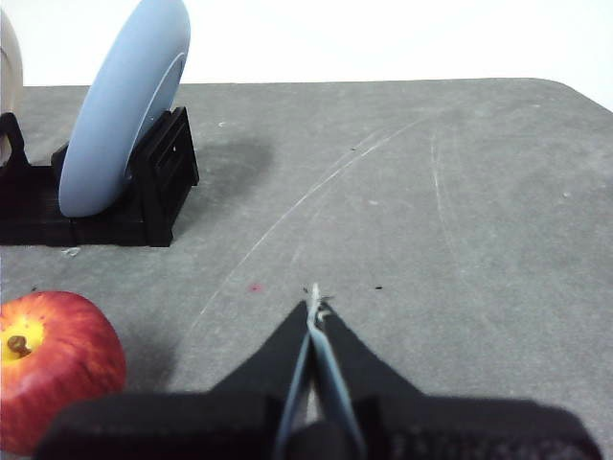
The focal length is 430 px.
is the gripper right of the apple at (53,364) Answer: Yes
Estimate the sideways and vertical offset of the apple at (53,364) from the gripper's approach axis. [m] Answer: 0.113 m to the left, then 0.050 m down
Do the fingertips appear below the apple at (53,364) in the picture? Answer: No
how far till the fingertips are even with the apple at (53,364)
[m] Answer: 0.038 m
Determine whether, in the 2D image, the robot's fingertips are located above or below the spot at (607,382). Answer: Above
